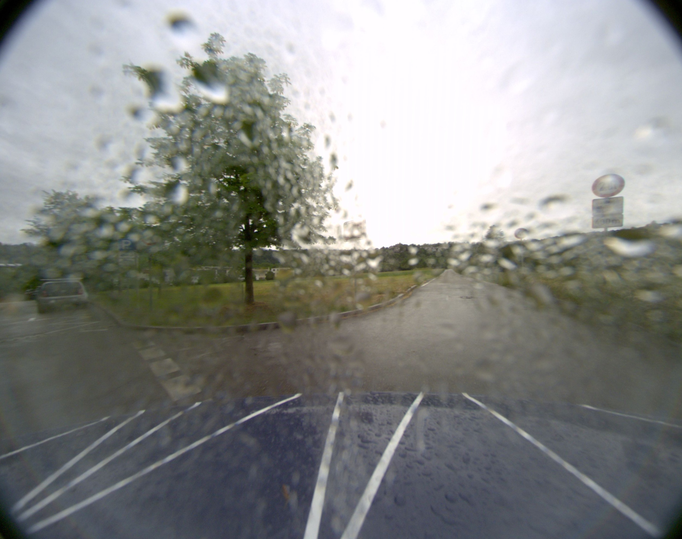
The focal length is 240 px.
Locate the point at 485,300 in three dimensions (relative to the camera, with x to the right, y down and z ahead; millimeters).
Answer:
(4894, 965, 8161)

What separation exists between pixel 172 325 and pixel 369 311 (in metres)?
5.93

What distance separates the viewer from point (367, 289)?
12662mm

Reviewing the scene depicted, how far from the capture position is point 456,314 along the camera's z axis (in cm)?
632

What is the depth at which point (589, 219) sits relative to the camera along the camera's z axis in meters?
6.45

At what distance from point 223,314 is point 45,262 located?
5228cm

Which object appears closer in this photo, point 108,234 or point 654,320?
point 654,320

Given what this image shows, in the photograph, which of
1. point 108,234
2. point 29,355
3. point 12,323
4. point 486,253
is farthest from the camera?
point 486,253

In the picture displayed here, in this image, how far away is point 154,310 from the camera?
10074 mm

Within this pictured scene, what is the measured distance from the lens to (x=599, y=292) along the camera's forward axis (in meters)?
5.81

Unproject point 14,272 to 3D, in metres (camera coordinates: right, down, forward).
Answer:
(-75.20, 0.04, 54.92)

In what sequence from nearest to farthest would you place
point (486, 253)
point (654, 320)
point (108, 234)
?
point (654, 320) < point (108, 234) < point (486, 253)

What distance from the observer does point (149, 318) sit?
27.2 feet

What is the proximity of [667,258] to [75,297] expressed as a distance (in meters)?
100

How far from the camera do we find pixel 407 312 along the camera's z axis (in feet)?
22.5

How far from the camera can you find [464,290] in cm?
1093

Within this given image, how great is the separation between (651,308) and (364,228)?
6366 mm

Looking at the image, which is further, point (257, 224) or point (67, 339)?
point (257, 224)

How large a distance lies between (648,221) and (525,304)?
10.7 ft

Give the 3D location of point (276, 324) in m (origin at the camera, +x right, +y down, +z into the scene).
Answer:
(-1.87, 1.48, 6.79)

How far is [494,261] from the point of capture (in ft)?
226

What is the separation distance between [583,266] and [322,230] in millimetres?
88373

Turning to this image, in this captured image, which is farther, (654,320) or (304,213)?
(304,213)
